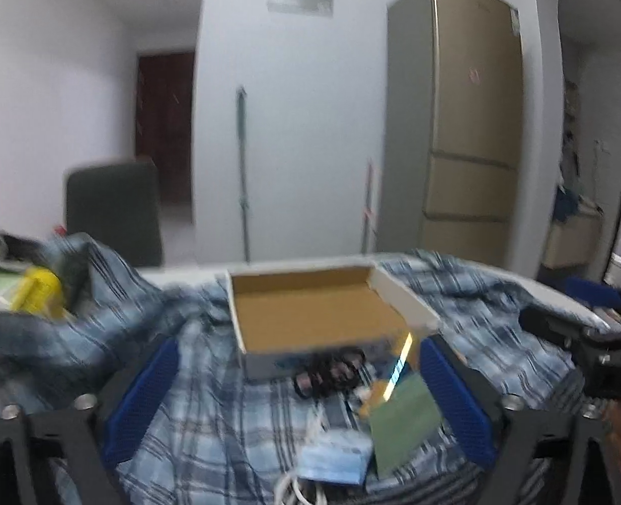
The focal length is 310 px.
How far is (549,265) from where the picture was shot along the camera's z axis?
5.142ft

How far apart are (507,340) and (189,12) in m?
3.90

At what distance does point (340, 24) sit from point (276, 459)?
66.76 inches

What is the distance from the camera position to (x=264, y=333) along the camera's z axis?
0.37 m

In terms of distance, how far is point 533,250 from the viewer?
1.48 m

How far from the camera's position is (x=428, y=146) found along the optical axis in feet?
3.62

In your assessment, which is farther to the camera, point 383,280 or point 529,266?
point 529,266

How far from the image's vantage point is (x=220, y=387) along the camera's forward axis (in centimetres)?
28.4

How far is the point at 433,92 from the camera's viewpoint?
1.02 metres

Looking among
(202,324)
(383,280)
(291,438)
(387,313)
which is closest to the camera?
(291,438)

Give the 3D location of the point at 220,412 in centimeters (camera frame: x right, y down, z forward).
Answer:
(-7.9, 14.4, 24.3)

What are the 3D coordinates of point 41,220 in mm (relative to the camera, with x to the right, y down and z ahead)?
(-1933, -224, 1587)

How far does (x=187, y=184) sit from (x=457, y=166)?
139.26 inches

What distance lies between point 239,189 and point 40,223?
159.8cm

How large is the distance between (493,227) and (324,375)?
4.316 feet

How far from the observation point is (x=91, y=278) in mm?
278

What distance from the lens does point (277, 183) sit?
4.901 feet

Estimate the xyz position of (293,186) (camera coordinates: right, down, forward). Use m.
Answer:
(-0.083, -0.331, 1.517)

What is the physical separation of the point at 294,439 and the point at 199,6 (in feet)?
12.14

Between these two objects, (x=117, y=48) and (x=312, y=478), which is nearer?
(x=312, y=478)

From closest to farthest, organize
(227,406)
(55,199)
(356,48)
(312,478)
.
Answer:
(312,478) < (227,406) < (356,48) < (55,199)

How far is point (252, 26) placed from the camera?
1184 millimetres

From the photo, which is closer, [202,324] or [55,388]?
[55,388]
